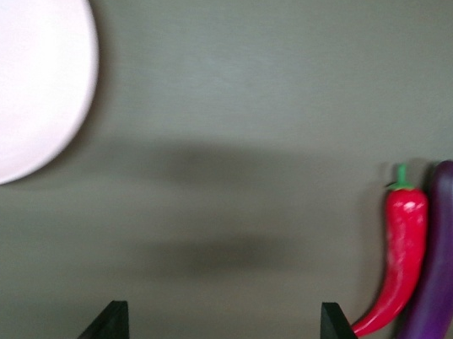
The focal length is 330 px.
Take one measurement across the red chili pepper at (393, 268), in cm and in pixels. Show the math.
Physical size ≈ 13.5 cm
Edges: (378, 329), (415, 188)
Size in the image = √((415 − 378)² + (329 − 188)²) = 146 px
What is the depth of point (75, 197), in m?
0.27
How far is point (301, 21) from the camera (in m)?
0.25
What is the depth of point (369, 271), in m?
0.31
